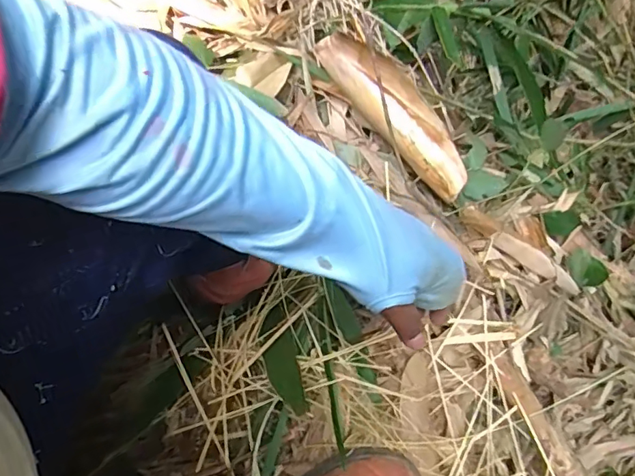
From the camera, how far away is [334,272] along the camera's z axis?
1.140 feet

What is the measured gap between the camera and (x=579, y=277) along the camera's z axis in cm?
87.1

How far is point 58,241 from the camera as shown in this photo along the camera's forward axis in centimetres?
32.3

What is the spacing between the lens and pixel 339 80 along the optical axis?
0.891 m

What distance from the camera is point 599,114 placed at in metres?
1.212

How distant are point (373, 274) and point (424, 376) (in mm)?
466

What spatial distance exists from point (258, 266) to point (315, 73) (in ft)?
1.322

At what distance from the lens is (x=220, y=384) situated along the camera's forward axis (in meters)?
0.595

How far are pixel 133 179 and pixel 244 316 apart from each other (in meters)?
0.458

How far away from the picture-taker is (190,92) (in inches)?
10.46

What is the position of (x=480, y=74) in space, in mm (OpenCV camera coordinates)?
(343, -344, 1062)

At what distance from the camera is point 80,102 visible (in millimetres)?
232

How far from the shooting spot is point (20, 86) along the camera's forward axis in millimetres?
221

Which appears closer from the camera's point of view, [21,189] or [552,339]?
[21,189]

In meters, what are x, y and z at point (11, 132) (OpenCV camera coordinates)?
(-0.139, -0.048, 0.230)

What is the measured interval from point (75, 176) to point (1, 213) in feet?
0.280

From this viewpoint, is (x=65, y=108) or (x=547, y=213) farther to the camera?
(x=547, y=213)

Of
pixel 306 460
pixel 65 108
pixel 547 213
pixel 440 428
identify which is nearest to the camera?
pixel 65 108

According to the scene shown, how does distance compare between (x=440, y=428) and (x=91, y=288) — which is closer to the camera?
(x=91, y=288)

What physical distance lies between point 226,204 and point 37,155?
9.9cm

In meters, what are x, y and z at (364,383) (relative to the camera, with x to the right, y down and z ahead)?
(0.062, 0.191, 0.661)

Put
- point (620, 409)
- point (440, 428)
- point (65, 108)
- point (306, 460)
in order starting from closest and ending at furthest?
point (65, 108) → point (306, 460) → point (440, 428) → point (620, 409)

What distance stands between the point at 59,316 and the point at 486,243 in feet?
2.268
